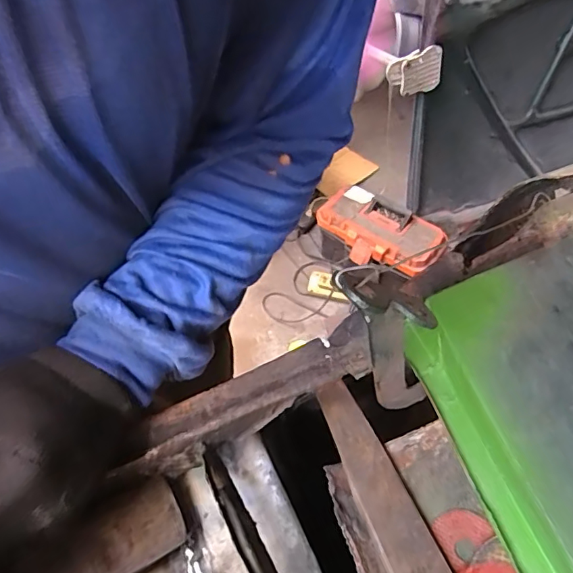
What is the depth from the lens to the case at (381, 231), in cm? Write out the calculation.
Opposite edges: (320, 206), (431, 263)
True size across the line of sight ~ 38.0 cm
Size in the image = sqrt((431 - 320)**2 + (263 - 206)**2) = 125 px
Focal length ~ 500 px
Distance = focal length * true size / size in the image = 500 * 38.0 / 125 = 152.0 cm
